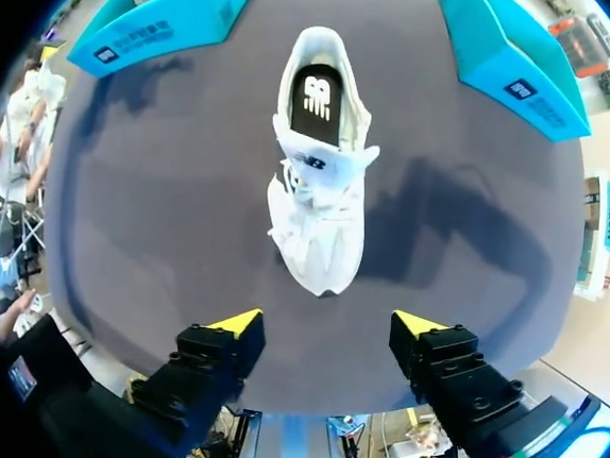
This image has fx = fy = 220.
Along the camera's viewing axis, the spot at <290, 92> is 206 millimetres out.
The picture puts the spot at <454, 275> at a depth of 288 millimetres.
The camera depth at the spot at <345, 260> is 220 millimetres.
